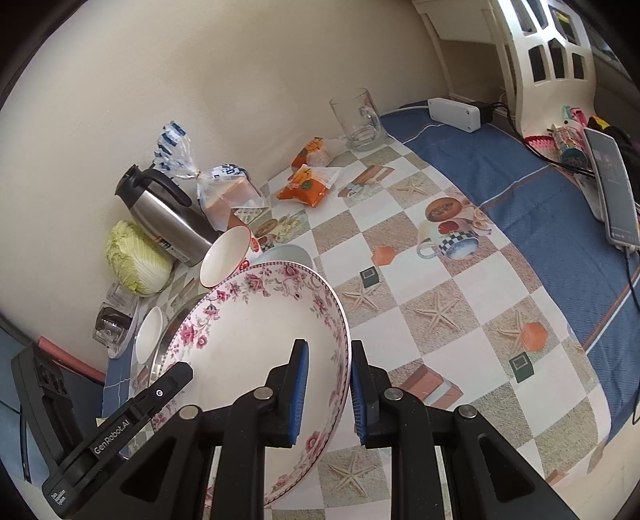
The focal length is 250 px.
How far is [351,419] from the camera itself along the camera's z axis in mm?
208

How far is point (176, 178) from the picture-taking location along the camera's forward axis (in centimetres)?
39.0

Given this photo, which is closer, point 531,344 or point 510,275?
point 531,344

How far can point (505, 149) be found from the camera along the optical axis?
27.6 cm

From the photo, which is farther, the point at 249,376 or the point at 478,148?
the point at 478,148

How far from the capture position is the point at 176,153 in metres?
0.350

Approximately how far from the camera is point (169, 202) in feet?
1.418

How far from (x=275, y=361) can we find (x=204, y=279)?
0.854 ft

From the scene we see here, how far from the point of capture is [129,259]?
1.452 ft

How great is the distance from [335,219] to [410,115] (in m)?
0.330

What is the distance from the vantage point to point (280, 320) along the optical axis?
173 mm

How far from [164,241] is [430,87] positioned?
0.745 m

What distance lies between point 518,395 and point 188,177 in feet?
1.912

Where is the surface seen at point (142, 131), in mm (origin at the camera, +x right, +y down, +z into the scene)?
(-425, -352, 372)

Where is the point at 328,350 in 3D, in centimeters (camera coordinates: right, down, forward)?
(0.2, 3.9, 13.7)

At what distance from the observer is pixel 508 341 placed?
17.8 cm

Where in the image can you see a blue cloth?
[532, 200]

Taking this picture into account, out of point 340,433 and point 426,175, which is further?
point 426,175
